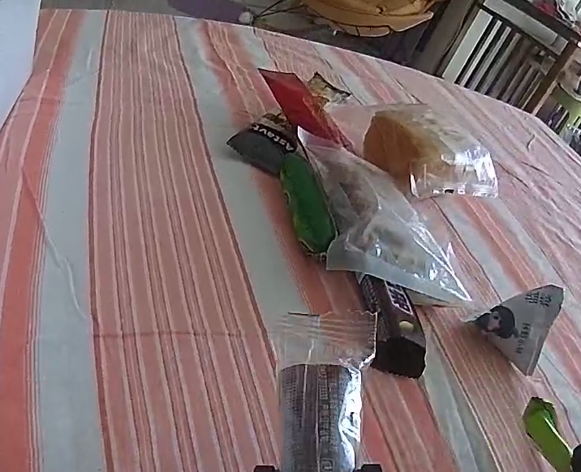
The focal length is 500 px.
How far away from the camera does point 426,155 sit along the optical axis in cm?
38.3

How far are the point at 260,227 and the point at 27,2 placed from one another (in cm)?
22.9

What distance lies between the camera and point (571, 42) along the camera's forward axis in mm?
1774

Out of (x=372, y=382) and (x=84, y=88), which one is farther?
(x=84, y=88)

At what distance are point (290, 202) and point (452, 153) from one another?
0.480ft

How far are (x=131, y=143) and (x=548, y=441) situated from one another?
12.16 inches

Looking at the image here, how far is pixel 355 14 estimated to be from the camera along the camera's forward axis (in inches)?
74.99

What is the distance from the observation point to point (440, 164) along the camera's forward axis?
379 mm

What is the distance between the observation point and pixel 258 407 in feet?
0.69

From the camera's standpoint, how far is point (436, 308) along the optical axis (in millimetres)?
306

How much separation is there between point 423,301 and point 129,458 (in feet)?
0.65

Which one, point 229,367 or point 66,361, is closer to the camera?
point 66,361

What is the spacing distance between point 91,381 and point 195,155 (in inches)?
7.66

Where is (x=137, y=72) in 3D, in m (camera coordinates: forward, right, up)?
(0.427, -0.137, 0.155)

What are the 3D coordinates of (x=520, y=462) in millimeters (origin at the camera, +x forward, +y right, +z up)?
(232, 127, -119)

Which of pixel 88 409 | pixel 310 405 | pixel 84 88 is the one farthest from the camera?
pixel 84 88

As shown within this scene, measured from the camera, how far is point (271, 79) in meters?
0.39

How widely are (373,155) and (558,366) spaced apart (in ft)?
0.75

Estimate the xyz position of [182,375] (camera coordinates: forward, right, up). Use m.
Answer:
(0.209, -0.048, -0.060)

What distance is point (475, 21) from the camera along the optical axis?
91.31 inches

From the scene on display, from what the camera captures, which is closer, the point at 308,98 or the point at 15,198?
the point at 15,198

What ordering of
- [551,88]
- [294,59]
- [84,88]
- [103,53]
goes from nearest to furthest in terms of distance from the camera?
[84,88], [103,53], [294,59], [551,88]

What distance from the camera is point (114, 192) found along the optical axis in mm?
289
